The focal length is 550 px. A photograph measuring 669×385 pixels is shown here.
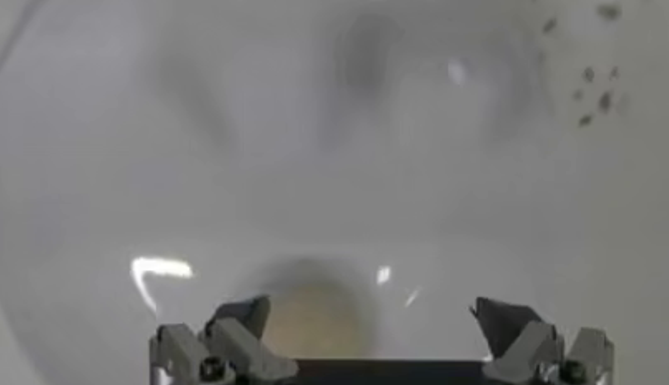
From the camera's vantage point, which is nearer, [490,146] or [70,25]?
[70,25]

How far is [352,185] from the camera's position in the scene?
1.055 feet

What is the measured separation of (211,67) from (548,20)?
0.20m

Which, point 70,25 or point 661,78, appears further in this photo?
point 661,78

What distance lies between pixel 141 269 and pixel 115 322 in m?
0.03

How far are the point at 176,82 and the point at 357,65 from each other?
103 millimetres

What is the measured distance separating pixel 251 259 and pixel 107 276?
0.264ft

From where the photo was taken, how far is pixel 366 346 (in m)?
0.33

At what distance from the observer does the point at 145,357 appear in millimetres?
316

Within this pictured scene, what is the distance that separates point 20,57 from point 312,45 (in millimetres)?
155

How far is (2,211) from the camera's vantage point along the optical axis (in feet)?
0.97

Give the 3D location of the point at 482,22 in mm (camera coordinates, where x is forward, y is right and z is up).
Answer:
(316, 87, 100)

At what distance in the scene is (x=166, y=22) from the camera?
0.30 m

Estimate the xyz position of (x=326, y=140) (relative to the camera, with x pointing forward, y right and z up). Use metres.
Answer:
(0.317, -0.005, 0.031)

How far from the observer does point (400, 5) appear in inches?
12.18

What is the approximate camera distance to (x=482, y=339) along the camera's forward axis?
1.117 feet

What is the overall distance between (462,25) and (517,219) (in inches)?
4.83

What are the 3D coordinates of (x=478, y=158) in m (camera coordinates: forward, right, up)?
(0.328, 0.088, 0.021)

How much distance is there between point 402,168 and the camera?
32.4 cm

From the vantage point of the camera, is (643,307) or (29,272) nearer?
(29,272)

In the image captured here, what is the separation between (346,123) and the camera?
1.041 ft
